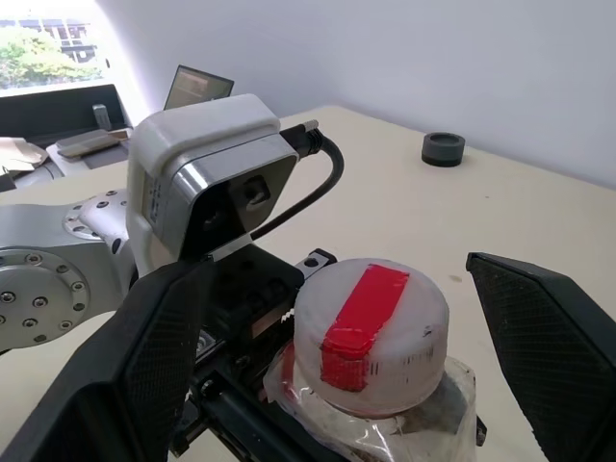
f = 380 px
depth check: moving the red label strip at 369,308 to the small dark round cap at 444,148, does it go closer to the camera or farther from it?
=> Farther
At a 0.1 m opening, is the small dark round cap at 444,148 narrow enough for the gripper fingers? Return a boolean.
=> True
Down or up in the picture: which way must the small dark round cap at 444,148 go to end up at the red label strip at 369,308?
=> Down
